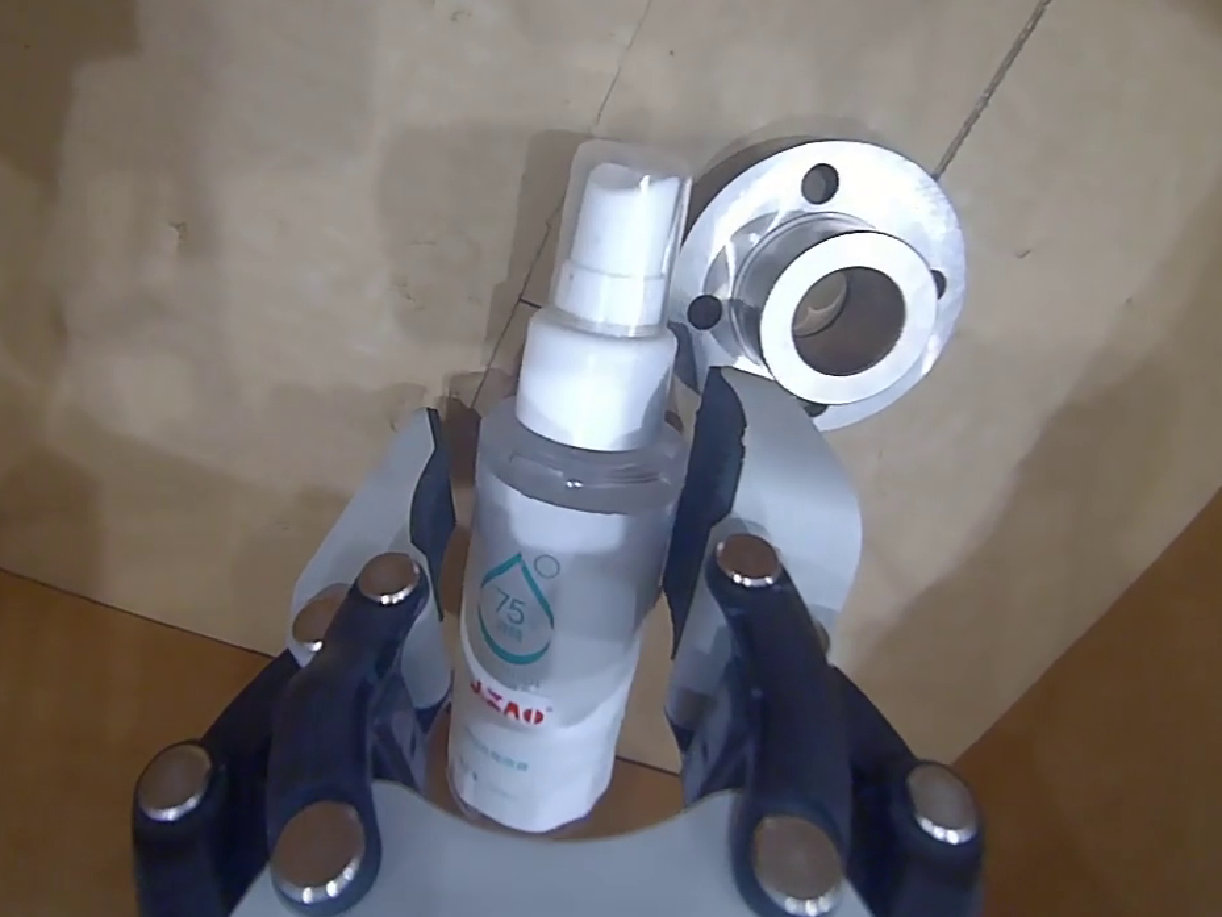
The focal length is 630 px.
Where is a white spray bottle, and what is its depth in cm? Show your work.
Position in the image: (580, 461)
Edge pixels: (476, 467), (672, 509)
Apparent size = √((672 − 476)² + (509 − 467)²) = 200 px
Physical size ≈ 3.3 cm
Distance from the camera = focal length × physical size / apparent size = 630 × 3.3 / 200 = 10.4 cm
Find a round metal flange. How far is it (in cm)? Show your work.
Position in the image: (809, 219)
Edge pixels: (785, 389), (864, 142)
Apparent size = √((864 − 785)² + (389 − 142)²) = 259 px
Physical size ≈ 4.5 cm
Distance from the camera = focal length × physical size / apparent size = 630 × 4.5 / 259 = 10.9 cm
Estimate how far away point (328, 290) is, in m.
0.12
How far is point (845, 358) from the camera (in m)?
0.11
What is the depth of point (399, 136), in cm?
10.9
